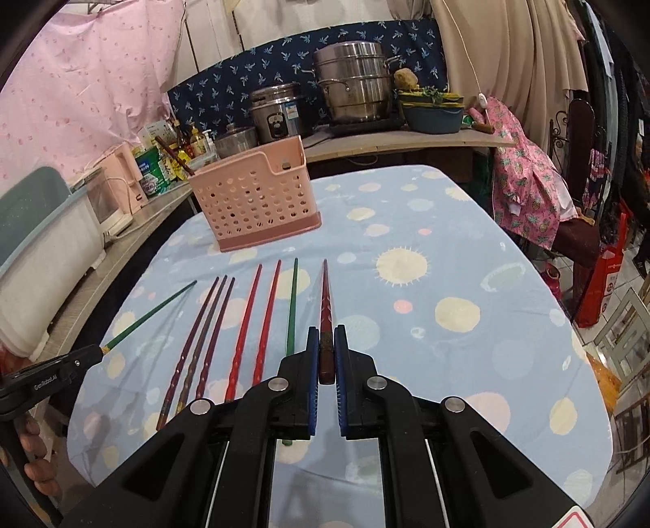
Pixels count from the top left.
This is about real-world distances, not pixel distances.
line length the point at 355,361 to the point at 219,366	20.4 centimetres
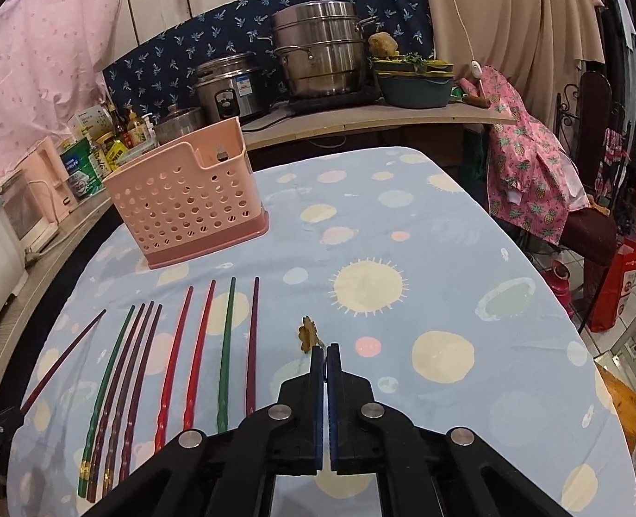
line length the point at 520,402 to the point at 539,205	85.7 centimetres
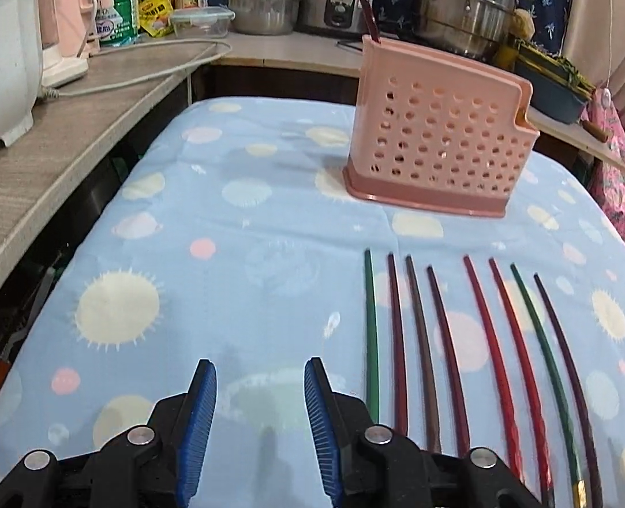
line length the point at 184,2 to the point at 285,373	102.4 centimetres
